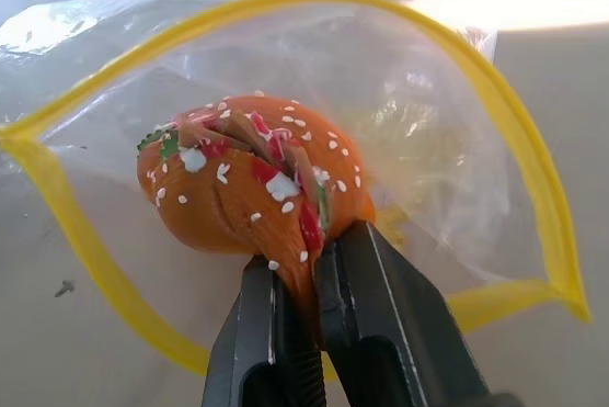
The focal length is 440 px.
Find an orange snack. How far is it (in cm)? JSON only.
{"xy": [253, 176], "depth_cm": 8.3}
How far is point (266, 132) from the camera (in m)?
0.09
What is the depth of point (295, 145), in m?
0.09
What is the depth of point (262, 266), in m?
0.08
